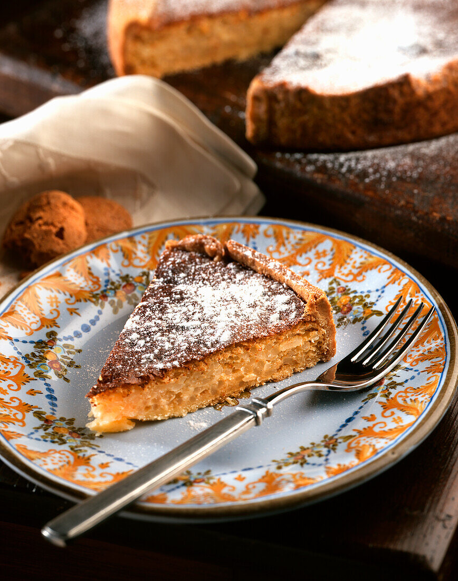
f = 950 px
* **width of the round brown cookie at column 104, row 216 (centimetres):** 3
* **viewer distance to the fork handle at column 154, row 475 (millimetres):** 329
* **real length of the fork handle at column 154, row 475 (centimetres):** 9
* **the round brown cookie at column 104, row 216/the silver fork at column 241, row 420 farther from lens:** round brown cookie
